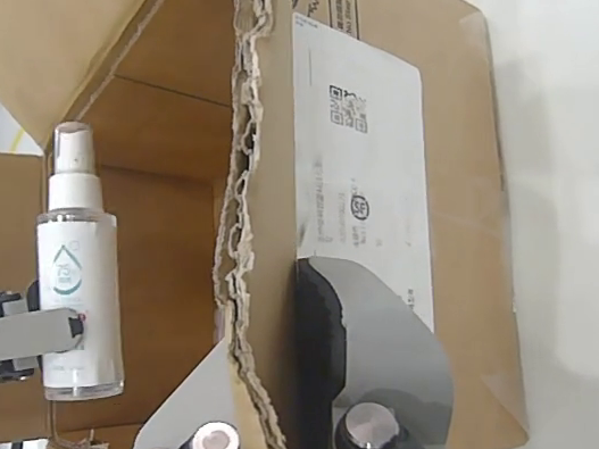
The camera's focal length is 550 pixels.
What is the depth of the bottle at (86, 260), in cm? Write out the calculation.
Actual size ~ 4.2 cm
Opposite edges: (38, 263), (116, 259)
Apparent size = sqrt((116 - 38)**2 + (263 - 259)**2) = 78 px
Depth = focal length * actual size / apparent size = 550 * 4.2 / 78 = 29.6 cm
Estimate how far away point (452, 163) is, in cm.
24.9
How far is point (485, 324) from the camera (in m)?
0.257
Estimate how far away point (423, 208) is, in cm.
22.7
